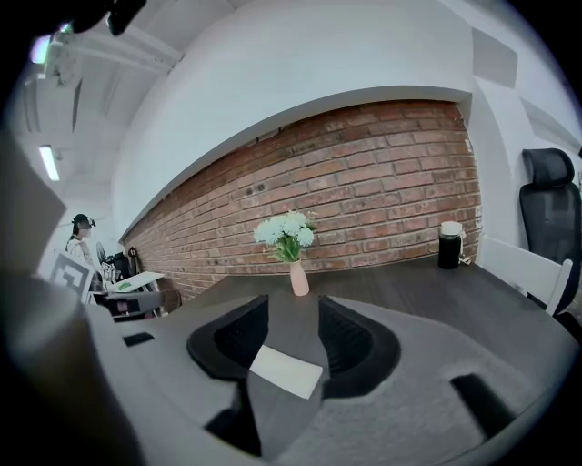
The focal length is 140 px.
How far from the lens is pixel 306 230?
13.76 inches

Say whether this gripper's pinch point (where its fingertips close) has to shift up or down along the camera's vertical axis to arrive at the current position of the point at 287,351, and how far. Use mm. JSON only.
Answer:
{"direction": "down", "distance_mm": 215}

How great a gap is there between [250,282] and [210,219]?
0.460 m

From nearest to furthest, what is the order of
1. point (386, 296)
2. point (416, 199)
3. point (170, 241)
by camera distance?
point (386, 296) < point (416, 199) < point (170, 241)

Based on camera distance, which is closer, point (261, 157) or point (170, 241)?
point (261, 157)

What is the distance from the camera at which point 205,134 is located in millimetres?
530

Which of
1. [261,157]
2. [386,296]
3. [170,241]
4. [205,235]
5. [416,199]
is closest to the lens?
[386,296]

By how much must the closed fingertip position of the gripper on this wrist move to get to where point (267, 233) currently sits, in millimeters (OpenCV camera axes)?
(-58, -42, 264)

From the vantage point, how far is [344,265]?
572 millimetres

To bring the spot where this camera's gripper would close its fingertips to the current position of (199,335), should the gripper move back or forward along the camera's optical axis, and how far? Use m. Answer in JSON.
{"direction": "back", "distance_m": 0.060}

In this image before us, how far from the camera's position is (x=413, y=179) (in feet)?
1.393

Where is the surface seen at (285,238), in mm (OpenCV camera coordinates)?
(-18, 23, 380)

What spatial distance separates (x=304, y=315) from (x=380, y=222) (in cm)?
44.5

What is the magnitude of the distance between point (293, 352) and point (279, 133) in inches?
30.67

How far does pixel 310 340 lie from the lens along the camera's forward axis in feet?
0.866

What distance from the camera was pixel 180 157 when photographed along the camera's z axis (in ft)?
2.011

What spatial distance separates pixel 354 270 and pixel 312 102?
66.4 cm

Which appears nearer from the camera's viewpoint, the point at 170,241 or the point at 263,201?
the point at 263,201

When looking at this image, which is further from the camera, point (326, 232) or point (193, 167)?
point (193, 167)

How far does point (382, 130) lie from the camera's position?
426 millimetres

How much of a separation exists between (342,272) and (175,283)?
1593mm

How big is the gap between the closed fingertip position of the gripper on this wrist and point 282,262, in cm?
57.2

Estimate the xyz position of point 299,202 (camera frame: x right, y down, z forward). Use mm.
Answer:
(34, -117, 589)

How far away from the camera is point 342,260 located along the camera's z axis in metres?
0.572

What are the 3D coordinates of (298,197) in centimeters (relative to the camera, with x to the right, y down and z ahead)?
(3.0, -13.7, 58.6)

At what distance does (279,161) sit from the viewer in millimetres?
583

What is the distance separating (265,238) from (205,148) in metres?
0.556
